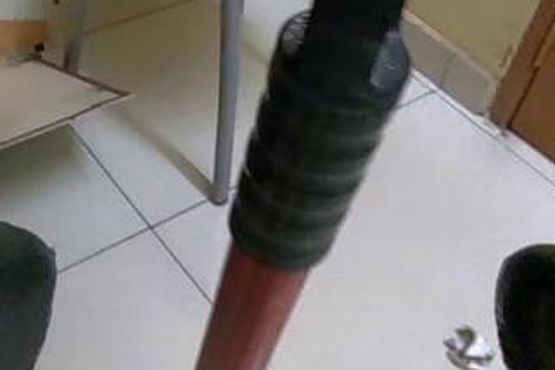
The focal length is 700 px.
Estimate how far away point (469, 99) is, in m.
1.165
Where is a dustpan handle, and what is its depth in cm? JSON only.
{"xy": [338, 71], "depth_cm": 9.6}
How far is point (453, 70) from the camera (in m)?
1.170
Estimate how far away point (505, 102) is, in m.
1.118
